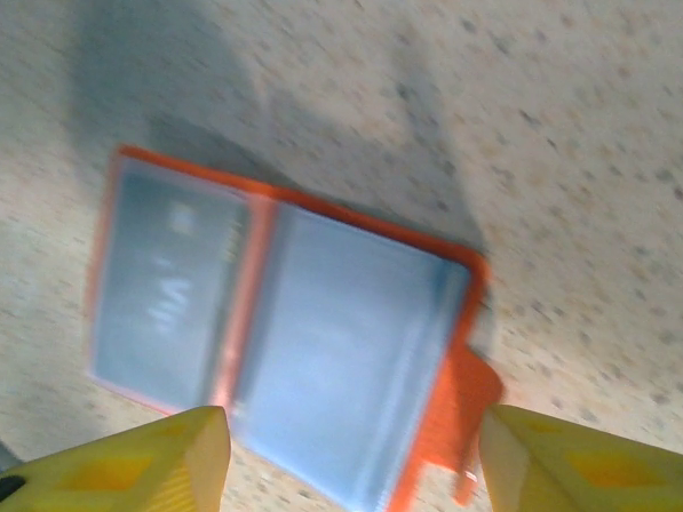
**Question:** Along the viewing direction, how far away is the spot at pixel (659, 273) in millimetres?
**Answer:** 115

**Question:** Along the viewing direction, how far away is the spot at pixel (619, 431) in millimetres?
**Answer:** 122

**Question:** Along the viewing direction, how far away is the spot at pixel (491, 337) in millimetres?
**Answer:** 136

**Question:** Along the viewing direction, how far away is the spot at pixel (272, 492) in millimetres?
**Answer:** 182

